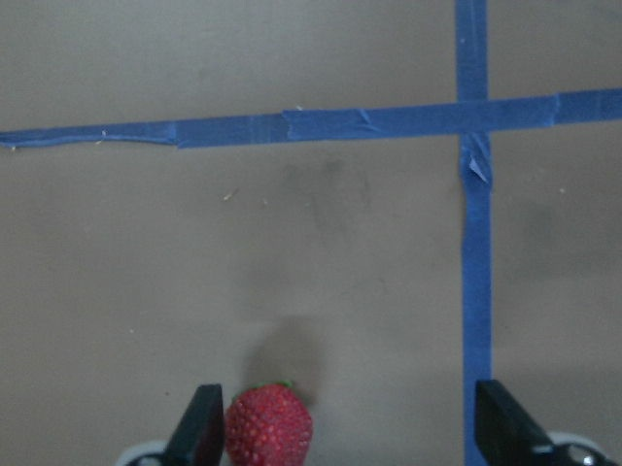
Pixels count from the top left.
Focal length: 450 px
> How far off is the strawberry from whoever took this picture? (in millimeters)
From the viewpoint of this photo, the strawberry is 147 millimetres away.
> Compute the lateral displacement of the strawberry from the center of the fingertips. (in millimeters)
The arm's lateral step to align the jaws with the strawberry is 26 millimetres to the left.
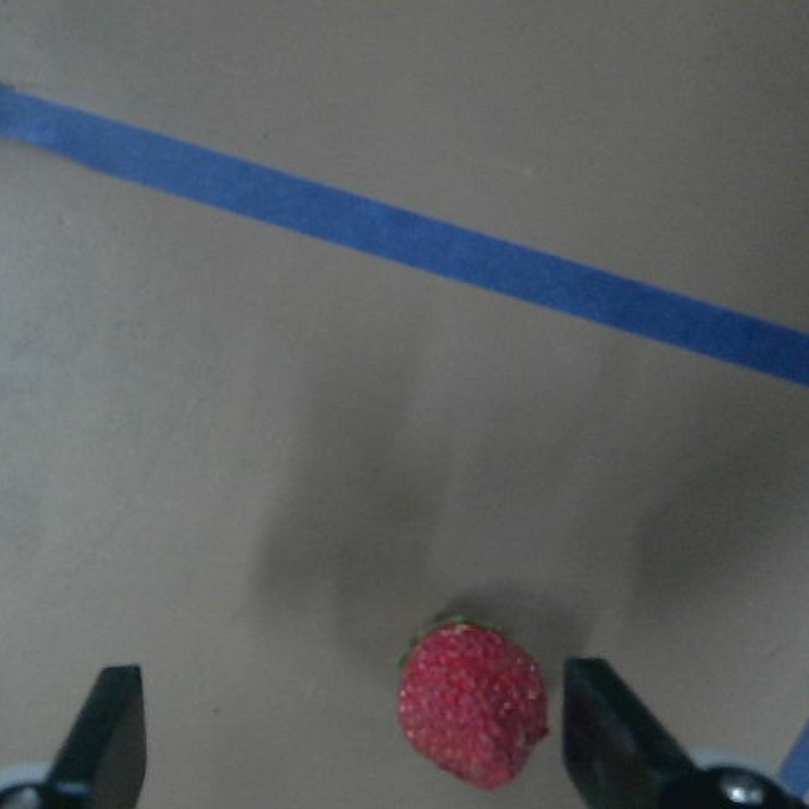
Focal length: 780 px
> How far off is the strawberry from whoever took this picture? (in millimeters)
From the viewpoint of this photo, the strawberry is 155 millimetres away.
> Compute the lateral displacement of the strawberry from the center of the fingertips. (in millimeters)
The arm's lateral step to align the jaws with the strawberry is 24 millimetres to the right.
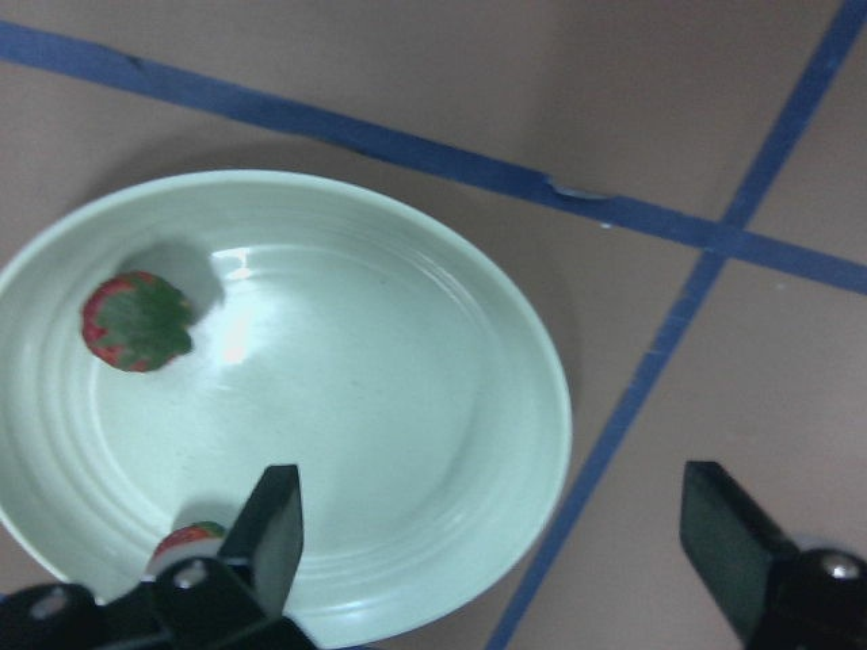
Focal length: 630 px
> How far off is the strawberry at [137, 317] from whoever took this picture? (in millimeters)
From the viewpoint of this photo, the strawberry at [137, 317] is 189 millimetres away.
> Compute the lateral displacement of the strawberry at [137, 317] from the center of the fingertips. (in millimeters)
The arm's lateral step to align the jaws with the strawberry at [137, 317] is 104 millimetres to the left.
